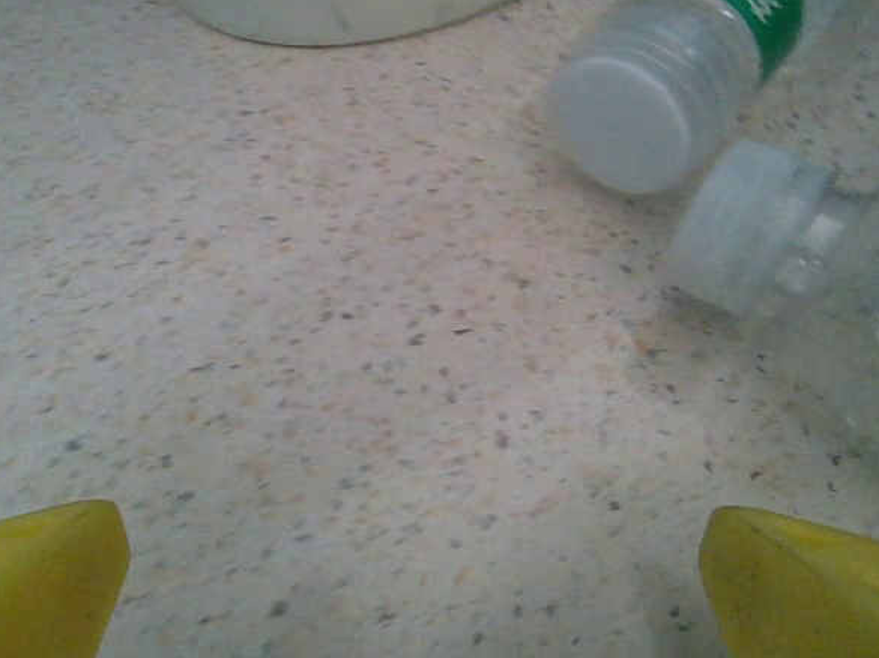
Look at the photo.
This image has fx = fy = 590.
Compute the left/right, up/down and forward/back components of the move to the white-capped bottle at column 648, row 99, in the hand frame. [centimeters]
right 4.9 cm, then up 5.9 cm, then forward 6.3 cm
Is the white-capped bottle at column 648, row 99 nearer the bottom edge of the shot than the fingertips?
no
